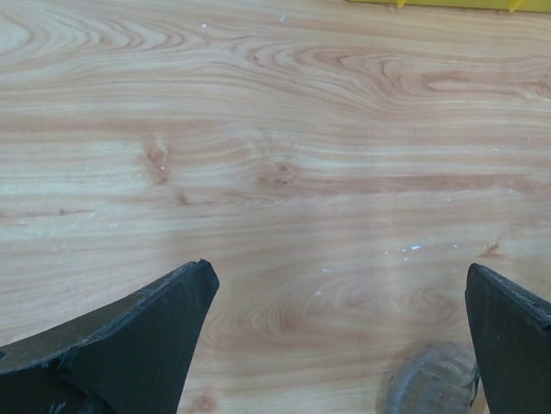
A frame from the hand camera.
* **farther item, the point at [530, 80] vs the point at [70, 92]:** The point at [530, 80].
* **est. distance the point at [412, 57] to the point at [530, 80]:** 130 mm.
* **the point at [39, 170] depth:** 324 mm.
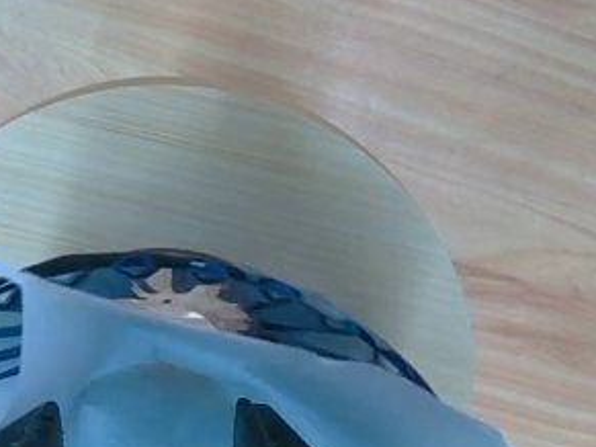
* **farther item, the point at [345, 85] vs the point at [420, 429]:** The point at [345, 85].
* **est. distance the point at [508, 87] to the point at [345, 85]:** 54 mm.
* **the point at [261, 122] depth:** 157 mm.
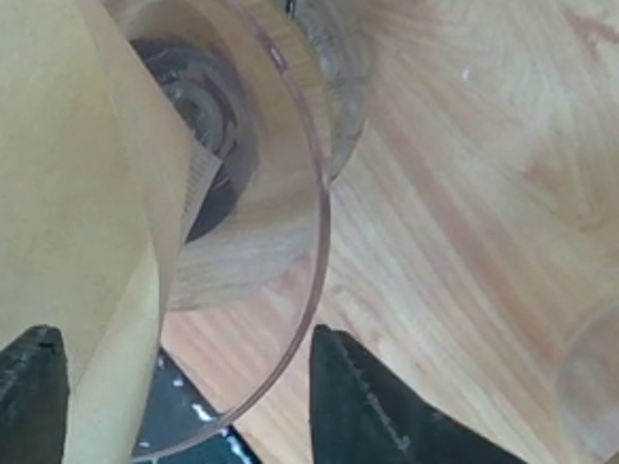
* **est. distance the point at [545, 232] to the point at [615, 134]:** 42 mm.
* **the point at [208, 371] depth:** 384 mm.
